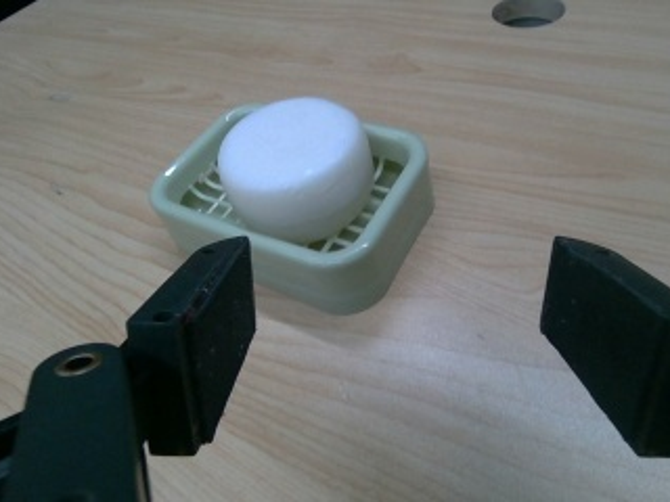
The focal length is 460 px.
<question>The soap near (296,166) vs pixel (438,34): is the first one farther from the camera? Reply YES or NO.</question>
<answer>NO</answer>
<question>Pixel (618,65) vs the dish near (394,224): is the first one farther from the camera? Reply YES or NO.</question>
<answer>YES</answer>
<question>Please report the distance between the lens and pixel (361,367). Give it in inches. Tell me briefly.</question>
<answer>From the viewpoint of this photo, pixel (361,367) is 7.0 in away.</answer>
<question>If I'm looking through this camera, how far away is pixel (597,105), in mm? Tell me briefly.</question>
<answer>From the lens, pixel (597,105) is about 242 mm away.</answer>
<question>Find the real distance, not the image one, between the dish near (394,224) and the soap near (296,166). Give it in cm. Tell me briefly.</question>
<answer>The real-world distance between the dish near (394,224) and the soap near (296,166) is approximately 4.6 cm.</answer>
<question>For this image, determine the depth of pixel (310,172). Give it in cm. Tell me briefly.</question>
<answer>Pixel (310,172) has a depth from the camera of 17.8 cm.</answer>
